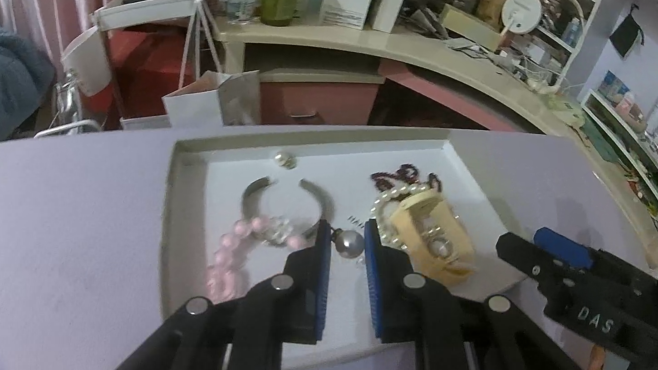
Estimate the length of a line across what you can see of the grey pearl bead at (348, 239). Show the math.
Actual size ≈ 1.4 cm
Edges: (348, 229), (348, 259)
Size in the image = 259 − 229 = 30 px
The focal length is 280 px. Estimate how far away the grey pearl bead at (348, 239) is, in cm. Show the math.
Depth = focal length × actual size / size in the image = 280 × 1.4 / 30 = 13.1 cm
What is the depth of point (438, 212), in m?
0.228
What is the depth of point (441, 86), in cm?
63.4
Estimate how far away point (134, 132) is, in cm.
23.3
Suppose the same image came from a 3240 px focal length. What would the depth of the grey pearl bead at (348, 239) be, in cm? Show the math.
Depth = focal length × actual size / size in the image = 3240 × 1.4 / 30 = 151.2 cm
